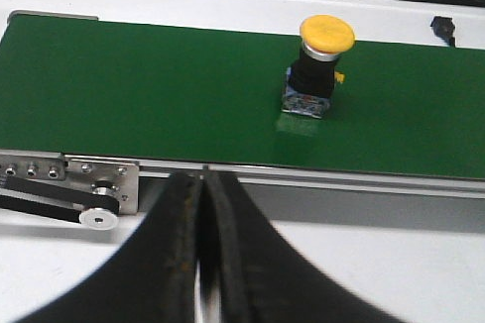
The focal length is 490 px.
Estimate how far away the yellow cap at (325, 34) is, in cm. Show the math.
Actual size ≈ 3.7 cm
Opposite edges: (301, 34), (353, 34)
Size in pixels = 353 - 301 = 52 px
Distance = focal length * actual size / size in pixels = 490 * 3.7 / 52 = 34.9 cm
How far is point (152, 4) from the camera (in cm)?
57.5
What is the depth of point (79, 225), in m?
0.37
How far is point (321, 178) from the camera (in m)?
0.35
